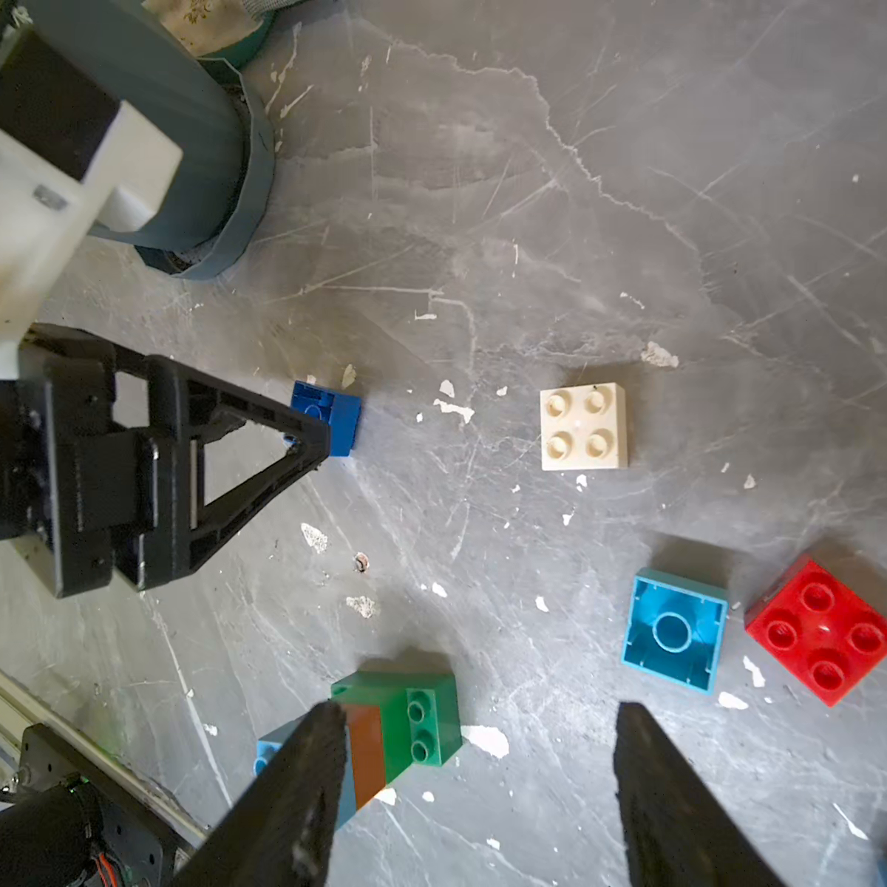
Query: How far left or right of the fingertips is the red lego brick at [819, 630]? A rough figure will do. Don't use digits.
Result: one hundred fourteen millimetres right
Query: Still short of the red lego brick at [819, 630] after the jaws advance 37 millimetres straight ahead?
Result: yes
